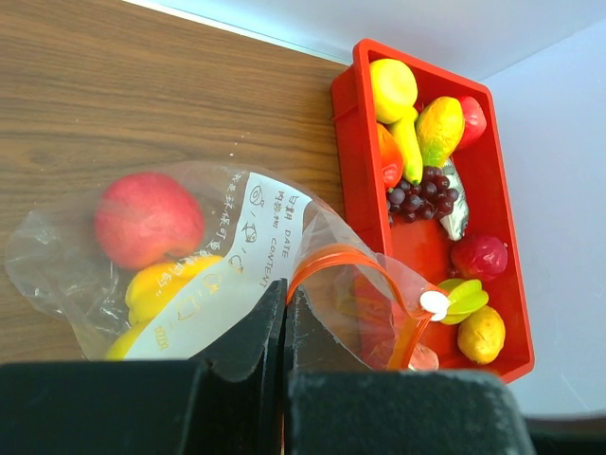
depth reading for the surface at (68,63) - 31cm.
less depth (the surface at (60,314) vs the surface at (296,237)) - The surface at (296,237).
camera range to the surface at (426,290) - 21cm.
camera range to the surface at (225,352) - 8cm.
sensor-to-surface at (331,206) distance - 46cm.
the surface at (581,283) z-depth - 56cm.
